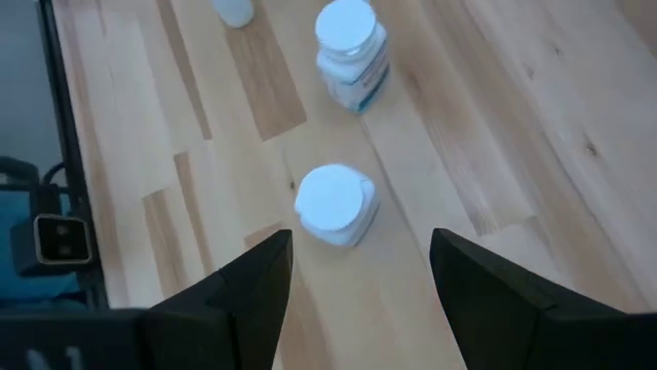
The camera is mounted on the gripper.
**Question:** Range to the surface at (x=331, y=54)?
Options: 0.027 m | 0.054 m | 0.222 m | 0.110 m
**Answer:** 0.222 m

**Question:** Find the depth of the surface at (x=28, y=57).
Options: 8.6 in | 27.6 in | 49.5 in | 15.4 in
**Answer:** 15.4 in

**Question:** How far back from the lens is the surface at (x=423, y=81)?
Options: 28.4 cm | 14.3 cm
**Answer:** 28.4 cm

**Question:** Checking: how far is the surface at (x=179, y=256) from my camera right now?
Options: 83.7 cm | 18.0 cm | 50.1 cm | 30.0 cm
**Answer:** 30.0 cm

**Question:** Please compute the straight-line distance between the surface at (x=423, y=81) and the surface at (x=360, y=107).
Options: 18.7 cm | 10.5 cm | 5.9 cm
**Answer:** 5.9 cm

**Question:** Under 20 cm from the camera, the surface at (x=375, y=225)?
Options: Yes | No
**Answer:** No

